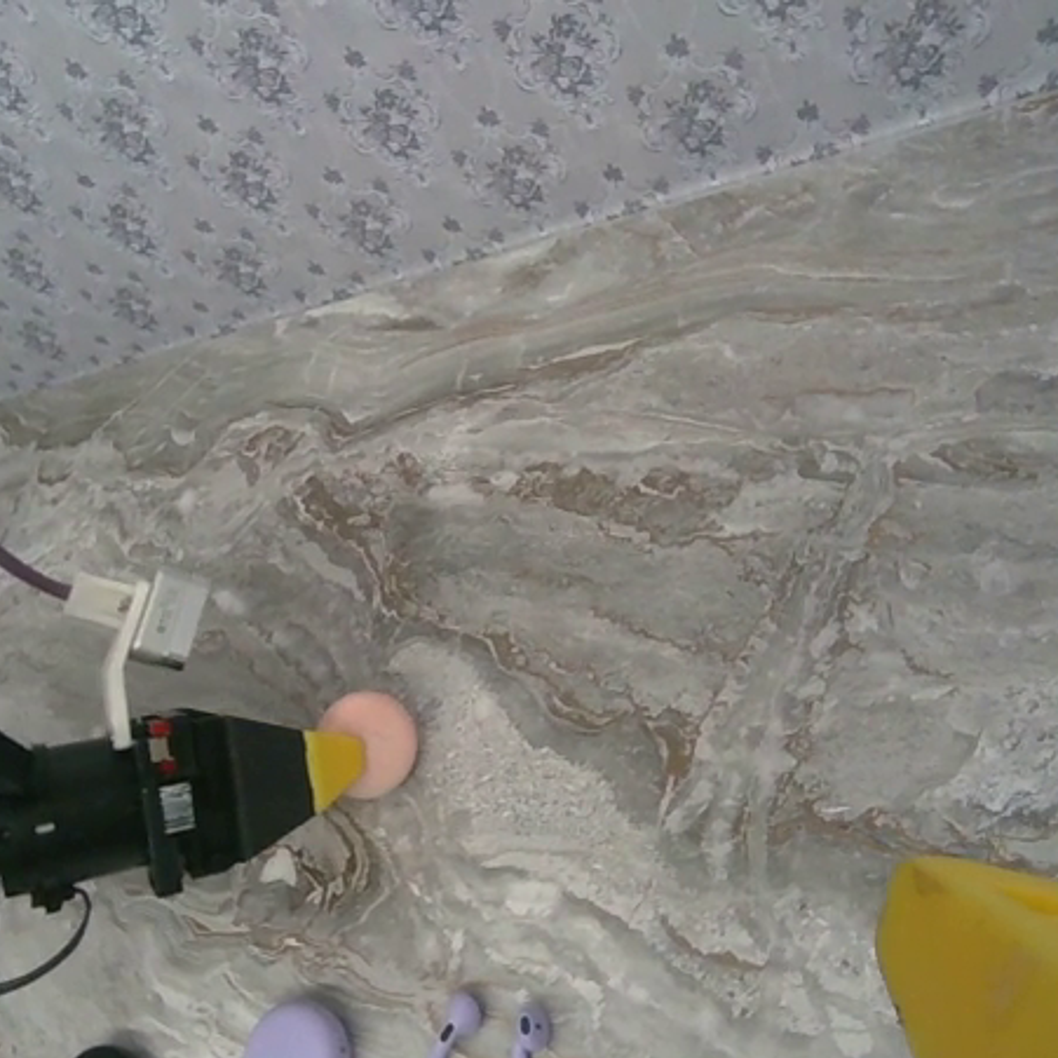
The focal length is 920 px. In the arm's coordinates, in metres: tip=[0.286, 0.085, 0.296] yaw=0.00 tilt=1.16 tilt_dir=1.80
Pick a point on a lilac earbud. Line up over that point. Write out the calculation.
Lilac earbud: pixel (460, 1021)
Where the gripper would land: below the picture
Error right in the picture ≈ -0.127 m
Error up in the picture ≈ 0.050 m
Picture right, in the arm's axes = (cos(yaw), sin(yaw)) = (cos(0.00), sin(0.00)) = (1.000, 0.000)
Picture up, in the arm's axes = (-sin(yaw), cos(yaw)) = (0.000, 1.000)
Move = error right × picture right + error up × picture up = -0.127 × (1.000, 0.000) + 0.050 × (0.000, 1.000) = (-0.127, 0.050) m
Goal = tip + move = (0.286, 0.085) + (-0.127, 0.050) = (0.159, 0.135) m
Length of the move = √((-0.127)² + 0.050²) = 0.136 m
Lined up already (within 0.02 m)? 0.136 ≥ 0.02, so no
